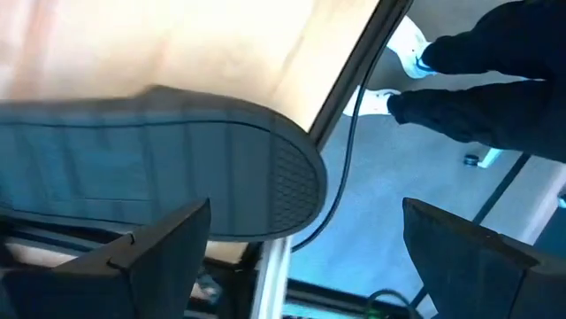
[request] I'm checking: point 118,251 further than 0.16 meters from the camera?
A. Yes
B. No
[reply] B. No
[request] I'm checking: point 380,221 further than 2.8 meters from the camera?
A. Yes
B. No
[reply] B. No
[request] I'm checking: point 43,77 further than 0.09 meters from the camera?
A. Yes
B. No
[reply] A. Yes
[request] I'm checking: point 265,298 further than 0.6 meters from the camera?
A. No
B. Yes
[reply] A. No
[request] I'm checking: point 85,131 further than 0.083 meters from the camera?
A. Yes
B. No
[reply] A. Yes
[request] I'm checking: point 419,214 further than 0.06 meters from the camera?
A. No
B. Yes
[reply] B. Yes
